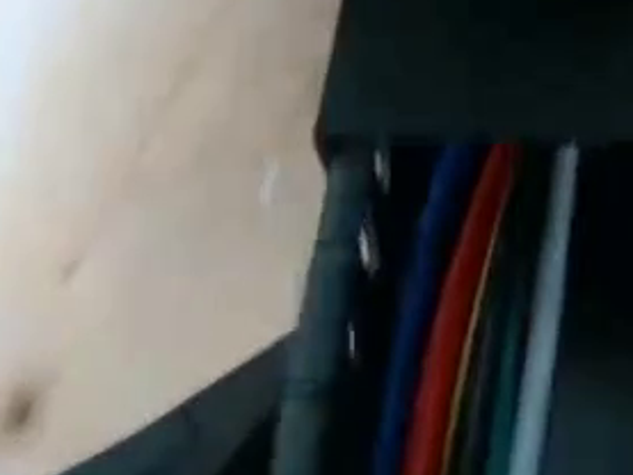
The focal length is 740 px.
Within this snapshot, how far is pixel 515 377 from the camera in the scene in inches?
3.30

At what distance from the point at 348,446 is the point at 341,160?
3.2 cm

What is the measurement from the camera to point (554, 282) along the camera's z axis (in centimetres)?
8.6

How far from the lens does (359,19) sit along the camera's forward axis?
94 millimetres

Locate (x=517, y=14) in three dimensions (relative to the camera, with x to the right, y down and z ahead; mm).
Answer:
(25, -28, 90)

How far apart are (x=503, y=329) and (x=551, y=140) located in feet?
0.076

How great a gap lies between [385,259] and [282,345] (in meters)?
0.016

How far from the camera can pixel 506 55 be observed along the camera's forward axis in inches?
3.45

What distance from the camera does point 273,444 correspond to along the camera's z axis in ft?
0.242

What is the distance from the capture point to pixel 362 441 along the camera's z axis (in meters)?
0.085

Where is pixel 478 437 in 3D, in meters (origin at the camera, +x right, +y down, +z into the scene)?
(0.019, 0.023, 0.083)

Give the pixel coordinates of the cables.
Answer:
(453, 371)

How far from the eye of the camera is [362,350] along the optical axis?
0.085m

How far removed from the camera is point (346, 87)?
90 mm
